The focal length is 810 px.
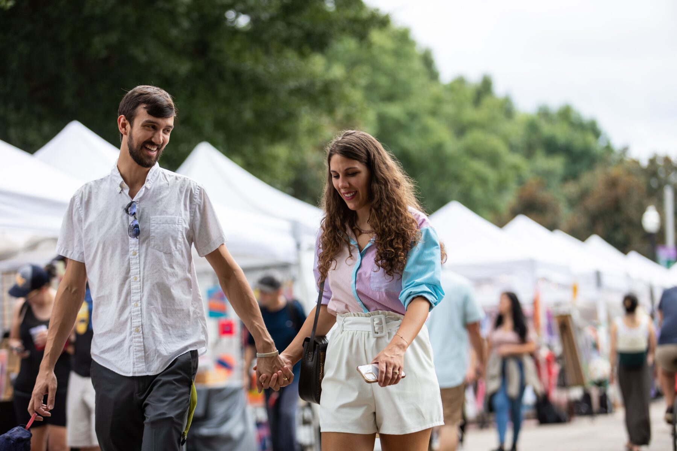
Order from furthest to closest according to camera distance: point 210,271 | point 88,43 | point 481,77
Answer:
point 481,77 > point 88,43 > point 210,271

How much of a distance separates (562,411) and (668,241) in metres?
17.2

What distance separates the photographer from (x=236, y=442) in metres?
7.88

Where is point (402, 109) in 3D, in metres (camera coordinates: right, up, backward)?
(3.09, 5.65, -39.16)

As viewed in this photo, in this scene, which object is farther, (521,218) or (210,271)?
(521,218)

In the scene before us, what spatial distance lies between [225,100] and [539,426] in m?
8.73

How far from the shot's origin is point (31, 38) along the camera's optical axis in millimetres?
12000

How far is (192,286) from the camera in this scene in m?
3.40

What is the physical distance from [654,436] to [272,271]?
6012 mm

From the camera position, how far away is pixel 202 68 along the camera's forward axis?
15703mm

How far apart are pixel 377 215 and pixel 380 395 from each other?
74cm

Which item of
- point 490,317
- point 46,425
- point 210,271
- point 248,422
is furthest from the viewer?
point 490,317

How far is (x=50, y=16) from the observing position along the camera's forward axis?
40.4 ft

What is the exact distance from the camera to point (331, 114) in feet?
60.1

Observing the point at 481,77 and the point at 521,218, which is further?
the point at 481,77

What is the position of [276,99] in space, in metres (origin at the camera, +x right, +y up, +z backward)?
(-1.31, 2.65, -17.00)

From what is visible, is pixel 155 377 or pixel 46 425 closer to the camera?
pixel 155 377

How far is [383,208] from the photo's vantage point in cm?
337

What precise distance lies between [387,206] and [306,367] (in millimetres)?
762

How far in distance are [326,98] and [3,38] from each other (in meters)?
8.01

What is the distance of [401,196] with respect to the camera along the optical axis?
3.42m

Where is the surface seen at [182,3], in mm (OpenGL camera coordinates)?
(-2814, 4025, -14609)

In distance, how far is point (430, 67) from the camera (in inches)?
2245
